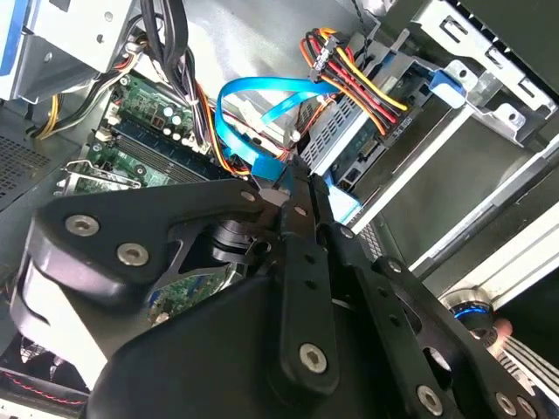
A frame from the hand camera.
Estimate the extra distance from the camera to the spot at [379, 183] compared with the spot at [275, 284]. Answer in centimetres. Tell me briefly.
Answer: Something like 11.1 cm.
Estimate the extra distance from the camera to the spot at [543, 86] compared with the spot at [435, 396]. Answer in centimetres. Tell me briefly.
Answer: Something like 8.4 cm.
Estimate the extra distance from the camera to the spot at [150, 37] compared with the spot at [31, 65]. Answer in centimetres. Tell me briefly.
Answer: Something like 4.5 cm.
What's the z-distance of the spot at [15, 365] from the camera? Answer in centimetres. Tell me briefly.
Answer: Around 27.7 cm.
